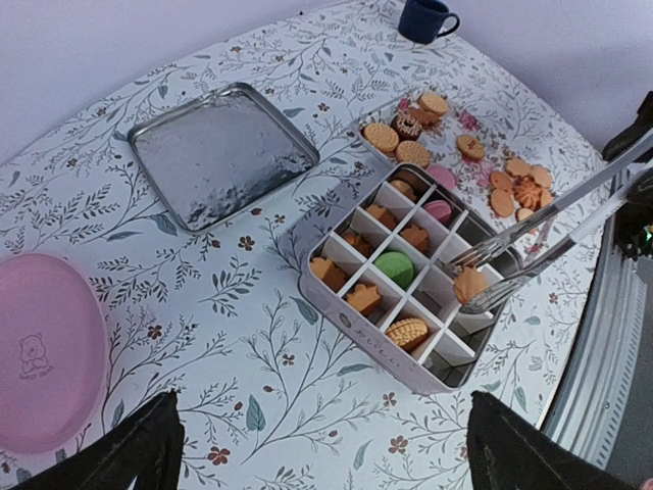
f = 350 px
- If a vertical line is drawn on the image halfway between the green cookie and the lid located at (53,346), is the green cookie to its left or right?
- Right.
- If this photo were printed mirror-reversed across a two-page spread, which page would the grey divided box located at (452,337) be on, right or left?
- Left.
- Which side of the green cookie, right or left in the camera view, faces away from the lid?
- Right.
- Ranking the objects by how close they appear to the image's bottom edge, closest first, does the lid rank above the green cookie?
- Yes.
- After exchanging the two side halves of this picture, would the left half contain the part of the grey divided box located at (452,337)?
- Yes.
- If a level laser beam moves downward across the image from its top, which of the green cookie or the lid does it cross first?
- The green cookie.
